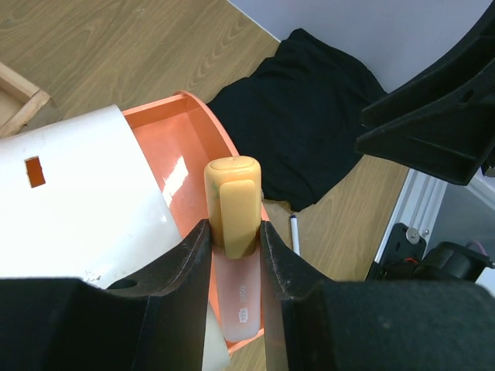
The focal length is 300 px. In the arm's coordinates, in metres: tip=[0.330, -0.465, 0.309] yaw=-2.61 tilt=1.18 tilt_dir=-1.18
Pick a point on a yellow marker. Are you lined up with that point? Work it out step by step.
Yellow marker: pixel (232, 193)
Going straight down, the gripper lands at: (236, 227)
Error right in the picture: about -0.010 m
Error up in the picture: about 0.008 m
Picture right, in the arm's axes = (cos(yaw), sin(yaw)) = (cos(-2.61), sin(-2.61)) = (-0.862, -0.507)
Picture up, in the arm's axes = (-sin(yaw), cos(yaw)) = (0.507, -0.862)
Move = error right * picture right + error up * picture up = -0.010 * (-0.862, -0.507) + 0.008 * (0.507, -0.862) = (0.013, -0.002) m
Goal = tip + move = (0.330, -0.465) + (0.013, -0.002) = (0.343, -0.467) m
Length of the move = sqrt(0.013^2 + (-0.002)^2) = 0.013 m
Lined up (within 0.02 m)? 0.013 < 0.02, so yes
